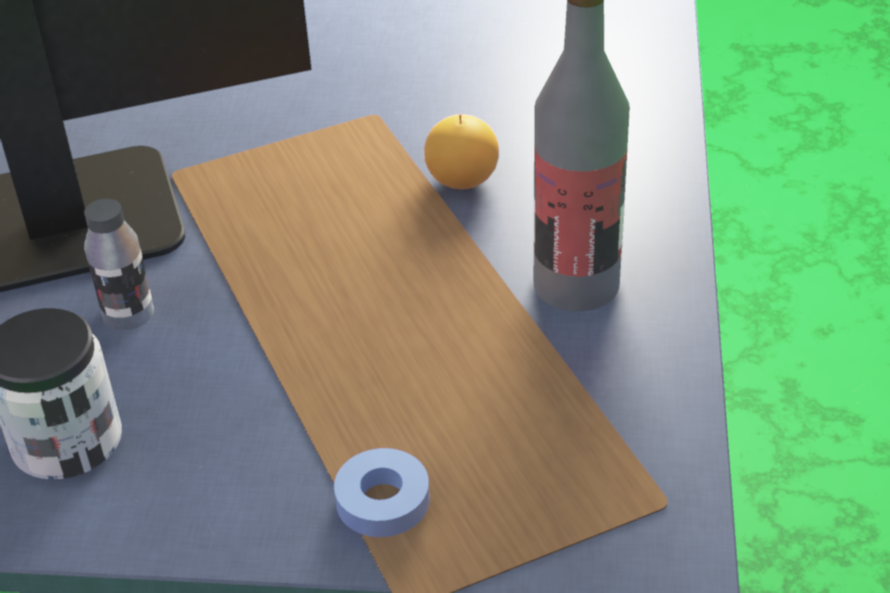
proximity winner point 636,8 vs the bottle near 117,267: The bottle near 117,267.
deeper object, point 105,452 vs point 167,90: Point 167,90.
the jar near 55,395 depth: 1.07 m.
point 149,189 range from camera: 1.39 m.
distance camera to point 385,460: 1.10 m.
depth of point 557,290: 1.24 m.
